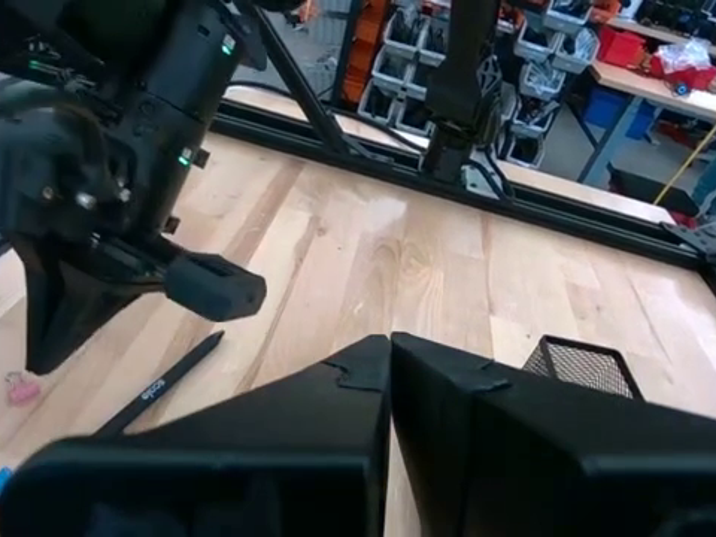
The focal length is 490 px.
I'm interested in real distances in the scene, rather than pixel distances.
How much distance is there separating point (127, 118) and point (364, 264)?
0.960 feet

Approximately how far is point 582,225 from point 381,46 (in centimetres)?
165.0

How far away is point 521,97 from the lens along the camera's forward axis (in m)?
1.99

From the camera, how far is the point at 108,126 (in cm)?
22.5

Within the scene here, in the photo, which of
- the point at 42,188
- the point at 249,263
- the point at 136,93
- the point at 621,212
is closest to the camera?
the point at 42,188

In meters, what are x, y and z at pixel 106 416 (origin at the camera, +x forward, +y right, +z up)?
(0.299, -0.160, -0.094)

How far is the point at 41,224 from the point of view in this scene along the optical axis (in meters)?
0.18

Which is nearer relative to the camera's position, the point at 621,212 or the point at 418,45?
the point at 621,212

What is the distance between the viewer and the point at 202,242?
1.480ft

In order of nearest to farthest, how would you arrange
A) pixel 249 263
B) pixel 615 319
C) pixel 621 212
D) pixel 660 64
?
pixel 249 263 < pixel 615 319 < pixel 621 212 < pixel 660 64

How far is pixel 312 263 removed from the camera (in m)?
0.47

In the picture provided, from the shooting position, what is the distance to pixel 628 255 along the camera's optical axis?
24.79 inches

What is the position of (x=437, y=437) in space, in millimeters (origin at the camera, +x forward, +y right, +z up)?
(75, 12, -26)

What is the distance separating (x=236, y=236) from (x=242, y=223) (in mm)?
24

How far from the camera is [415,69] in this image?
77.77 inches

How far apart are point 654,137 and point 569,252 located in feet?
12.31

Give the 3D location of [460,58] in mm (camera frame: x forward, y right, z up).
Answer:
(526, 110, 227)

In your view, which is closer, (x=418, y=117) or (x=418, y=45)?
(x=418, y=45)

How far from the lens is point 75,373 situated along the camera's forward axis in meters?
0.32

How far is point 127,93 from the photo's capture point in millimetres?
224

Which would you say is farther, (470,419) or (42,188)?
(42,188)

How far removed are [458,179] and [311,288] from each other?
0.967ft

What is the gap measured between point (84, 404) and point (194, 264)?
15.3 centimetres
